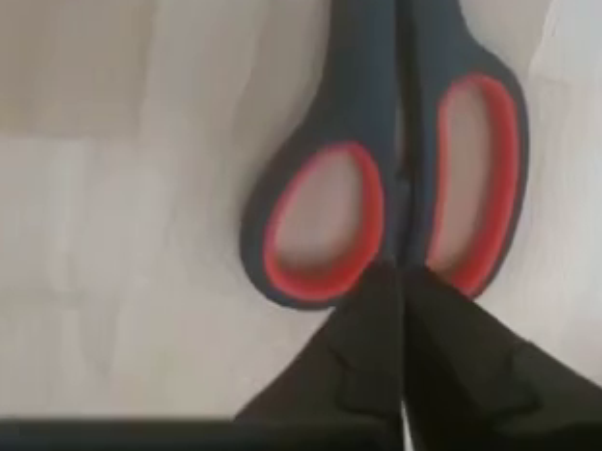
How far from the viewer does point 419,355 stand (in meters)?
0.081

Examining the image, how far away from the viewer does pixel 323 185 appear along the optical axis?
0.156 m

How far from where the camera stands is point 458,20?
0.467 ft

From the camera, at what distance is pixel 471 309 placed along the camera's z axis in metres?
0.083

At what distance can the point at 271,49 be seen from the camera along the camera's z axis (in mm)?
137

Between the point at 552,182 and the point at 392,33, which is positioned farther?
the point at 552,182

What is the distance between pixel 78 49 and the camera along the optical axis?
0.127 metres

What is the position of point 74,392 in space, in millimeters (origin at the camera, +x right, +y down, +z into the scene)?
(-58, 42, 164)

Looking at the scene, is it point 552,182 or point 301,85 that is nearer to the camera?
point 301,85

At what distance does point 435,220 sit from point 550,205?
39mm

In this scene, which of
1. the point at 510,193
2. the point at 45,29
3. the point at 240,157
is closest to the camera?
the point at 45,29

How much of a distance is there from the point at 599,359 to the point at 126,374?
6.21 inches

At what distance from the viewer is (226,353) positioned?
171 mm

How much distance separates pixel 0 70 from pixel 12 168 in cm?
2.1

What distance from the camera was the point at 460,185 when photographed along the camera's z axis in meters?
0.168

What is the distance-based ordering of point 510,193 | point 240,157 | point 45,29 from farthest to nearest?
point 510,193 → point 240,157 → point 45,29

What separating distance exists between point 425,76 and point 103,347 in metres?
0.104

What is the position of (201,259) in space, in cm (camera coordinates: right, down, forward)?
(-2.4, 0.8, 15.6)

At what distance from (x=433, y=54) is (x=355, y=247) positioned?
54mm

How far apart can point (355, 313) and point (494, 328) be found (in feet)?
0.058

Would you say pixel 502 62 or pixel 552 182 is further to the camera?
pixel 552 182

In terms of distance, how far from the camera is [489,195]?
0.562ft

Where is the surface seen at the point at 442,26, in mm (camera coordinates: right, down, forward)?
(33, -46, 141)
